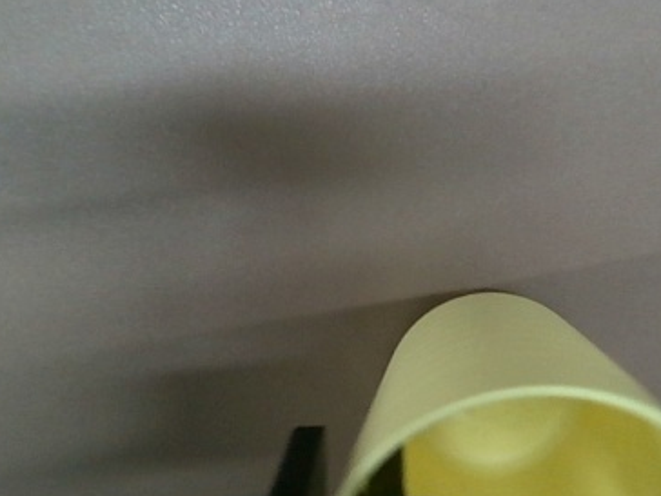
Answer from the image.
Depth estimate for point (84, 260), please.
The camera sees point (84, 260) at a depth of 19.0cm.
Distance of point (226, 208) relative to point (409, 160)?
The actual distance between point (409, 160) and point (226, 208) is close to 5.0cm.
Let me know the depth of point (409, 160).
Seen from the camera, point (409, 160) lies at a depth of 18.7cm.
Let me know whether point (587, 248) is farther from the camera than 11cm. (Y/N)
Y
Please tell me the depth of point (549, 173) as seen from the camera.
Measured from the camera, point (549, 173) is 18.9cm away.
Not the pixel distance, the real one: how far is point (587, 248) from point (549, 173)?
Measured point to point, point (587, 248) and point (549, 173) are 2.5cm apart.
